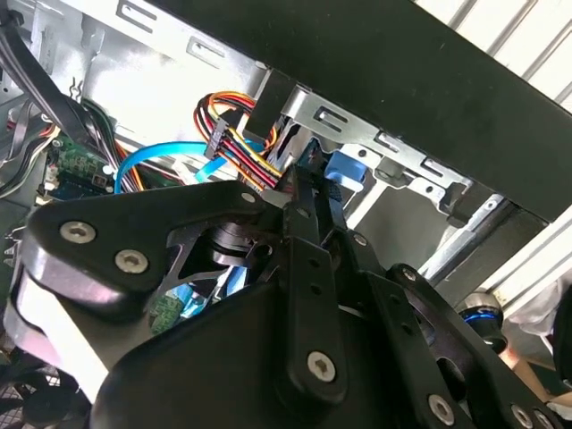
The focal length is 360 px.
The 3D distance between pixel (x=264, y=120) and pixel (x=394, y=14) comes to 5.1 cm.
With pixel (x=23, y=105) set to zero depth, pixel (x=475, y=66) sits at -8.9 cm.
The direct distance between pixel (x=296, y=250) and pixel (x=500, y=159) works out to 8.9 cm.
